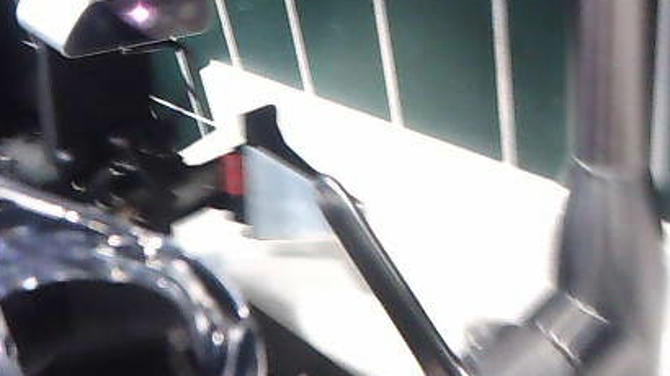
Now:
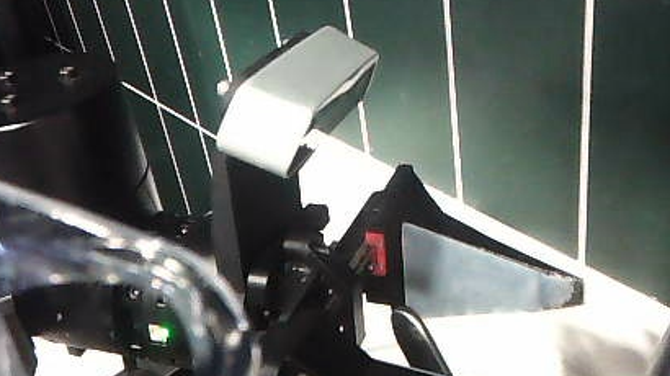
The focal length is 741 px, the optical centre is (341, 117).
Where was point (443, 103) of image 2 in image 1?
[373, 28]
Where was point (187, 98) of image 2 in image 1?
hidden
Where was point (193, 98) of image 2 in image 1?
hidden
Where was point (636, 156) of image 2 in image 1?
[547, 48]
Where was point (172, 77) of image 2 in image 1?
hidden
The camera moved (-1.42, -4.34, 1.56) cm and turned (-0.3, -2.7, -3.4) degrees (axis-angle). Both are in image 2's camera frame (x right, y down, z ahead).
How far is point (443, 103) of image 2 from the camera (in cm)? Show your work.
Same point in image 1: (373, 28)
Lens distortion: small
With the camera's turn undone = (373, 28) rotated by (0.3, 2.7, 3.4) degrees = (413, 27)
Shift in y = 27 - 103 = -76 px
Pixels from centre = 27 - 117 = -90 px
Depth = (focal length × move down - pixels from centre × move ahead) / shift = (741 × (-4.34) - (-90) × 1.56) / (-76) = (-3215.94 - (-140.4)) / (-76) = -3075.54 / (-76) = 40.5 cm
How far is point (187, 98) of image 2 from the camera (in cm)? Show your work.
Same point in image 1: hidden, so can't triangulate
Depth by eye ≈ 66.9 cm
